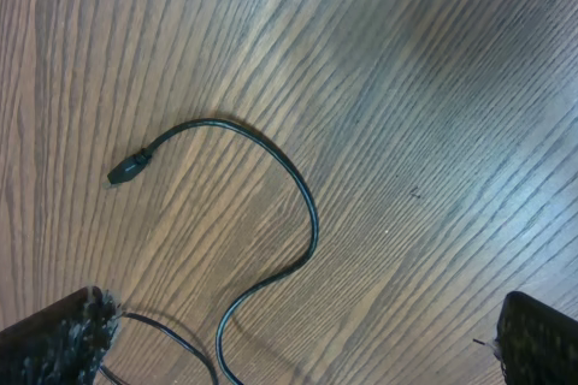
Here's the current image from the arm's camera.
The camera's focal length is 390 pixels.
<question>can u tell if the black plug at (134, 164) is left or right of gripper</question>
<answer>left</answer>
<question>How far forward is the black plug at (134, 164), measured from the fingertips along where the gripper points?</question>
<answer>roughly 18.0 cm</answer>
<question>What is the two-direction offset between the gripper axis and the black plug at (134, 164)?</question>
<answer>12.7 cm to the left, 4.2 cm down</answer>
